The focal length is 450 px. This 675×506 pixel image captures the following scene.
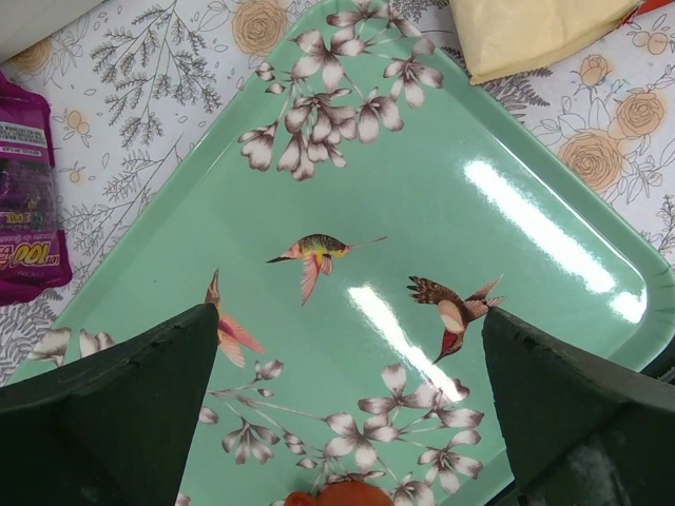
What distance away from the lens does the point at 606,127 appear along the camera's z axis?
278 mm

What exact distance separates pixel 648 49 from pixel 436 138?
13.8 cm

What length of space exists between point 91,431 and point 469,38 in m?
0.268

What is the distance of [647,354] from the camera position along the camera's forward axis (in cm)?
26.8

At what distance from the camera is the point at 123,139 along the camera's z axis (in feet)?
1.110

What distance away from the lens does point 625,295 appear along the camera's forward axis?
0.281m

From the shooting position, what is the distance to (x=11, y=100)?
1.048 feet

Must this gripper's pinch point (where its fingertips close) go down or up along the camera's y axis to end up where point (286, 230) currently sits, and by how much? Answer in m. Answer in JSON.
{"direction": "up", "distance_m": 0.036}

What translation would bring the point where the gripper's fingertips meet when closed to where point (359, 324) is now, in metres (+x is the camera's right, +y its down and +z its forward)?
(0.012, 0.029, 0.165)

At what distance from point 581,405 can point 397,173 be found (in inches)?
9.19

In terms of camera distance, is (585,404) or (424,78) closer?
(585,404)

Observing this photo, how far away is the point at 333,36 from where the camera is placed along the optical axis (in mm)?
300

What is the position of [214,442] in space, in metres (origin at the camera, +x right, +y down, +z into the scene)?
(-0.093, 0.143, 0.342)

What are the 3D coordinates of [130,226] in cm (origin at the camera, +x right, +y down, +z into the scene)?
(-14.8, -1.9, 32.8)

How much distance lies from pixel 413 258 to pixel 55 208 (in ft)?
0.903

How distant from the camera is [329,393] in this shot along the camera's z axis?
1.056ft

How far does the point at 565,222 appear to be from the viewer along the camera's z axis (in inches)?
11.16

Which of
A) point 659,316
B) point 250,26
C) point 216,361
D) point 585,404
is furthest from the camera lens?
point 216,361

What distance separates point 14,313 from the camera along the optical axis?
370 mm

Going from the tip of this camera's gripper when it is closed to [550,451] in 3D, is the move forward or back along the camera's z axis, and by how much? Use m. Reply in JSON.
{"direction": "back", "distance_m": 0.055}

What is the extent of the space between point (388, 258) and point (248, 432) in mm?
167

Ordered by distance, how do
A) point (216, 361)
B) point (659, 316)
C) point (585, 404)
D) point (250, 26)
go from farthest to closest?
point (216, 361) > point (250, 26) > point (659, 316) > point (585, 404)

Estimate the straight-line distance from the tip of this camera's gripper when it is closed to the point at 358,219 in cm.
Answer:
16.5

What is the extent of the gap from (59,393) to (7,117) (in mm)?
310

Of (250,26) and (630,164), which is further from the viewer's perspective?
(250,26)

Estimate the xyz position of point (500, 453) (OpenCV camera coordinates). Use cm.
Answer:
(11.2, 13.8, 30.4)

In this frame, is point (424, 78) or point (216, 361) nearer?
point (424, 78)
